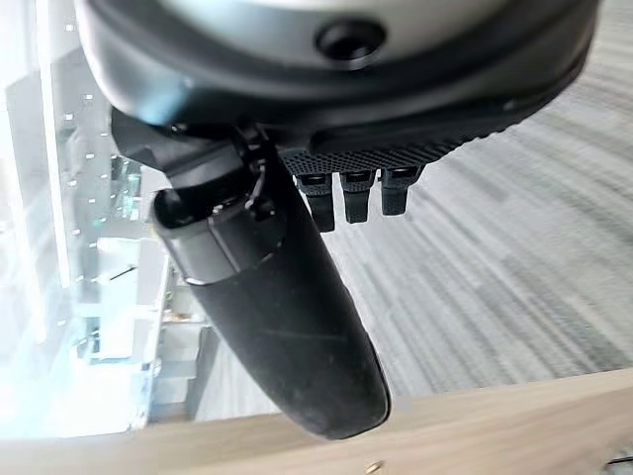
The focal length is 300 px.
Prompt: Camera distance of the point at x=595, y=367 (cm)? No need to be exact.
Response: 55 cm

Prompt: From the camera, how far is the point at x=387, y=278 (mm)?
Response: 1074 mm

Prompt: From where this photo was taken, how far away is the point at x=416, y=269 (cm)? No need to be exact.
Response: 96 cm

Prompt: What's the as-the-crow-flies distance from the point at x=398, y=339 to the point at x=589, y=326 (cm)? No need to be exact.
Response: 51 cm

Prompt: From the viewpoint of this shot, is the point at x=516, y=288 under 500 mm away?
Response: no

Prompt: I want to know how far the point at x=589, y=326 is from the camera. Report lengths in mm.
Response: 561 mm

